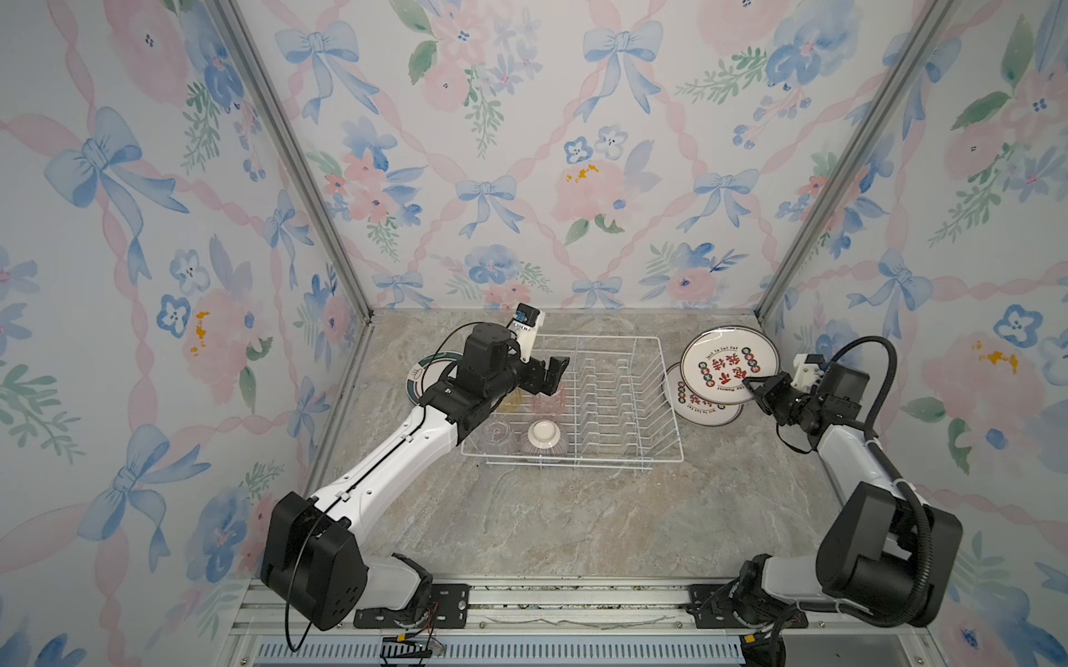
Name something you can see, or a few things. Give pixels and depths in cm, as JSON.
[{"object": "pink glass cup", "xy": [554, 404], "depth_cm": 93.9}, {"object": "clear glass cup", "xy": [497, 432], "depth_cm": 86.1}, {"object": "yellow glass cup", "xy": [512, 403], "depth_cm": 97.8}, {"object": "striped ceramic bowl", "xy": [544, 434], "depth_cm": 89.3}, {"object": "white wire dish rack", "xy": [612, 406], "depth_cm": 102.5}]
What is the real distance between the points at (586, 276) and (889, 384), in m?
0.737
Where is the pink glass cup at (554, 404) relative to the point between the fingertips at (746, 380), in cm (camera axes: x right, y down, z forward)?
-40.5, 5.7, 5.8
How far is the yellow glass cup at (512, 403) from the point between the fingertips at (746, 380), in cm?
51.6
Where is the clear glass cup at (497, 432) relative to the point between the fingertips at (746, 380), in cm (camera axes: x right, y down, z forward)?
-52.8, 10.6, -2.0
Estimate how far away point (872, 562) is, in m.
0.437
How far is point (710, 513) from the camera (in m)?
0.869
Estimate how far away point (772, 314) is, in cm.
123.3
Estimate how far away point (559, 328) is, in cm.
120.3
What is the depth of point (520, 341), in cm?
68.8
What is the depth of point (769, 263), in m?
1.133
